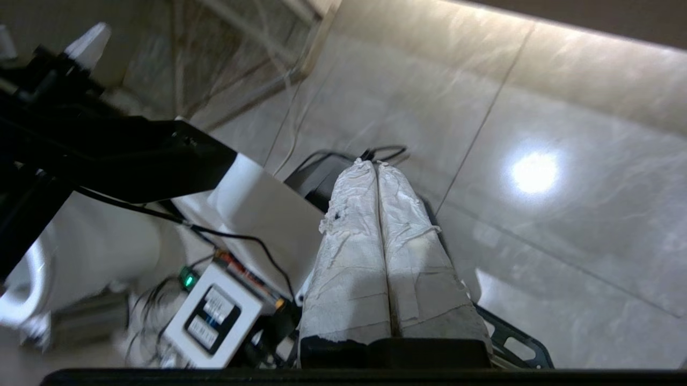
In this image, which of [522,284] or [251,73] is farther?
[251,73]

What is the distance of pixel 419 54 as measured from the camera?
0.97m

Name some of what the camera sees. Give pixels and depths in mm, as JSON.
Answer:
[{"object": "pale floor tiles", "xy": [536, 171], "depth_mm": 823}]

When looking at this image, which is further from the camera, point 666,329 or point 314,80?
point 314,80

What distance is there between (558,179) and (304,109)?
2.473 feet

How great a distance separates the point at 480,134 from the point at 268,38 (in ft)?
2.57

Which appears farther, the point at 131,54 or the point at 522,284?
the point at 131,54

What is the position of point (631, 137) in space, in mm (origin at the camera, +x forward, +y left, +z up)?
(743, -621, 125)

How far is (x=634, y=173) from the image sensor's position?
0.74m

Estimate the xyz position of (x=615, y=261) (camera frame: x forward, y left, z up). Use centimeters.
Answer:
(74.5, -58.9, -14.5)

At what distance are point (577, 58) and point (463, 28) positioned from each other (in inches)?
11.23

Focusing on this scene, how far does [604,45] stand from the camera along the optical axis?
0.78m

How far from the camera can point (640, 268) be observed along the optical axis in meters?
0.73

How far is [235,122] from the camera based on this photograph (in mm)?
1247

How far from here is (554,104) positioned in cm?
81.5

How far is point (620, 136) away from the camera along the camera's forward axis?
75.3 cm

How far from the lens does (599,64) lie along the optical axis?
77.7 cm

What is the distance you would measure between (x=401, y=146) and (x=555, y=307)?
547 mm
